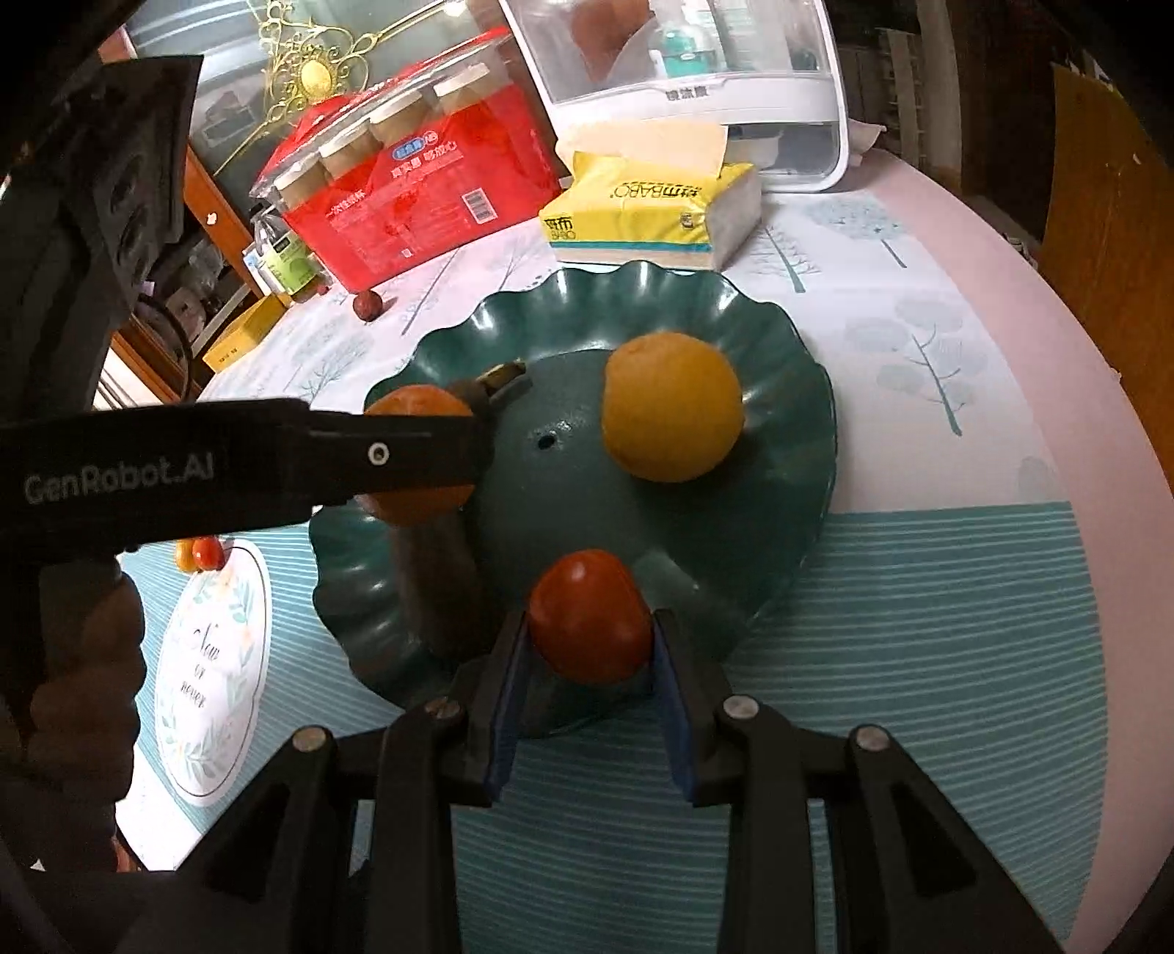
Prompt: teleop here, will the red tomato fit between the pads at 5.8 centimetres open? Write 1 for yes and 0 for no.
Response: 1

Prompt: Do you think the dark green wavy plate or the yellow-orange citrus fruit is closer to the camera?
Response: The yellow-orange citrus fruit

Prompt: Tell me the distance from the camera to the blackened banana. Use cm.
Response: 14.7 centimetres

